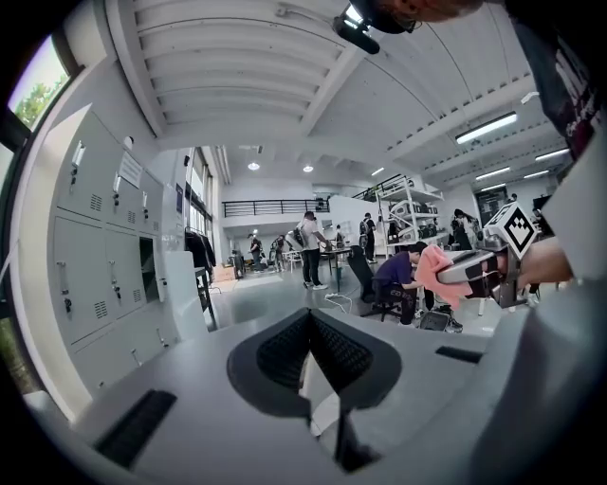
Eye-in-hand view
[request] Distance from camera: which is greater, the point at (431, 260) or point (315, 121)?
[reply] point (315, 121)
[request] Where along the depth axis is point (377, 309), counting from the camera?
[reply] 186 cm
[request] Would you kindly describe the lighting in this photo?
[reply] Bright, with daylight and ceiling lights.
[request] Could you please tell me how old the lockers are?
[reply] I can't tell how old the lockers are from this photo.
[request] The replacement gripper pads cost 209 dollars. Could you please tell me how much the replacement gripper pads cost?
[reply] The replacement gripper pads cost 209 dollars.
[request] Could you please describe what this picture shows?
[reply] A fisheye view past dark gripper jaws shows a bright, white-ceilinged workspace with lockers on the left and several people standing or sitting in the background.
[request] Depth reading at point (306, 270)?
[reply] 289 cm
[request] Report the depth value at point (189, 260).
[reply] 123 cm
